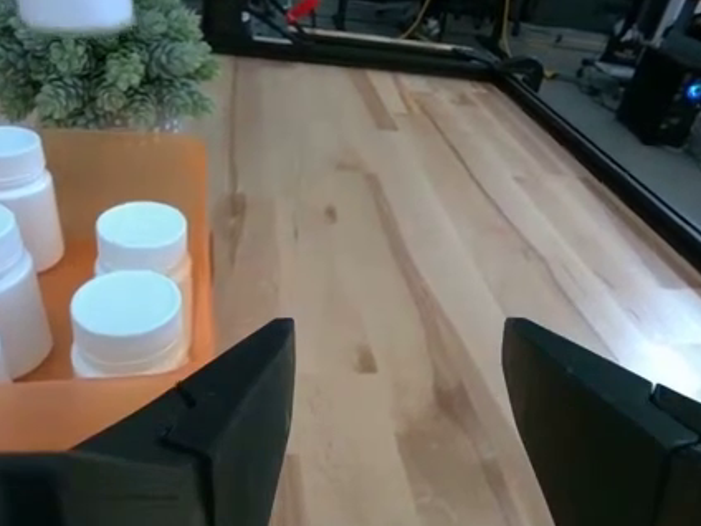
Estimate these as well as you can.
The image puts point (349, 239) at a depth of 37.4 cm.
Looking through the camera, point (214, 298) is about 30.5 cm away.
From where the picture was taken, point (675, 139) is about 321.9 cm away.
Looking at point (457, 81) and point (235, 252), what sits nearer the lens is point (235, 252).
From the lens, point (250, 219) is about 37.6 cm away.
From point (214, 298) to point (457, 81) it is 54.2 cm.
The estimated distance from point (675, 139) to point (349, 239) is 354.4 cm.
